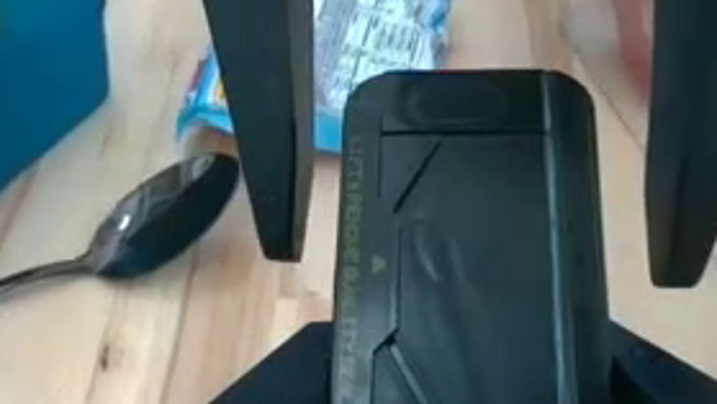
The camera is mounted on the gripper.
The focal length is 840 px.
- What depth does the camera see the spot at (50,109) at, in m? A rough figure will do. Leave out the unit.
= 0.37
- quick check: the spot at (384,302) or the spot at (16,384) closer to cam?
= spot at (384,302)
- The spot at (255,376) or the spot at (62,310), which one's closer?
= spot at (255,376)
- Is the spot at (610,340) more distant from the camera than 0.19 metres?
= no
- Please tell me the depth of the spot at (430,78) as seen from the camera. Answer in m. A rough figure will do. Leave out the unit.
= 0.10
- Please compute the straight-line distance between the spot at (255,376) and the spot at (430,78). Answer in m. A rough figure will do. Leave out the unit.
= 0.04
